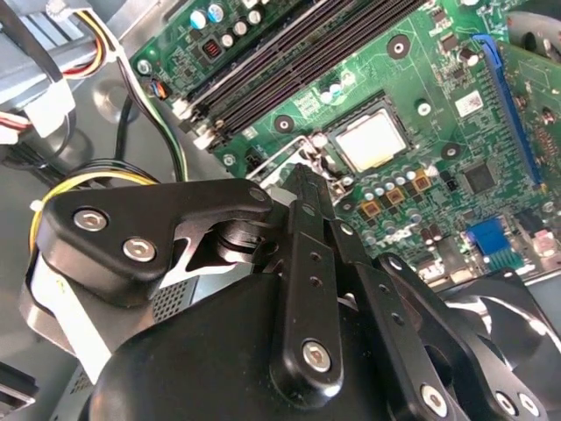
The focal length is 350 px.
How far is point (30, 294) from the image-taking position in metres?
0.083

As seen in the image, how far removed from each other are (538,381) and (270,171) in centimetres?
18.1

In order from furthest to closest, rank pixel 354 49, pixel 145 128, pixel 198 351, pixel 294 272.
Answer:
1. pixel 145 128
2. pixel 354 49
3. pixel 294 272
4. pixel 198 351

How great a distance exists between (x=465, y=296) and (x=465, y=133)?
100mm

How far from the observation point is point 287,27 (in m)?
0.152

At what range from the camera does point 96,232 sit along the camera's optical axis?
0.073 metres

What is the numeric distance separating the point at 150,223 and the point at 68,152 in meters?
0.202

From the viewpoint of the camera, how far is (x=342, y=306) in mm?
92

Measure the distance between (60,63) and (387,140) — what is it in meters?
0.171

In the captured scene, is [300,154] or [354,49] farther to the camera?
[300,154]

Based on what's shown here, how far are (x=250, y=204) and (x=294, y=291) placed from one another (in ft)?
0.131

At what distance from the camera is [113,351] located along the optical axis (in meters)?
0.066

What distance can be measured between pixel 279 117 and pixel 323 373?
0.555 ft

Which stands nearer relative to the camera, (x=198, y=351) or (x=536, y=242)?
(x=198, y=351)

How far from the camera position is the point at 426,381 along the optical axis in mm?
70

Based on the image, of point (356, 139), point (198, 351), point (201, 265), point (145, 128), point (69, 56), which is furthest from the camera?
point (145, 128)

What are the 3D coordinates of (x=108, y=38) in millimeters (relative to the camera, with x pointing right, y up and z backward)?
(-85, 84, -171)

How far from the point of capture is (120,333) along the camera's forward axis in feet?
0.229

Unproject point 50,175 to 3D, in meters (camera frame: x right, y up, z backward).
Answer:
(-0.163, 0.023, -0.245)

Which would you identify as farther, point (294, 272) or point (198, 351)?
point (294, 272)

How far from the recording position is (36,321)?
8.5 cm

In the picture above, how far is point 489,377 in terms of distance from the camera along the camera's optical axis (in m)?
0.085

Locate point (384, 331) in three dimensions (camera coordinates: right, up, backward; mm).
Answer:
(24, -28, -79)
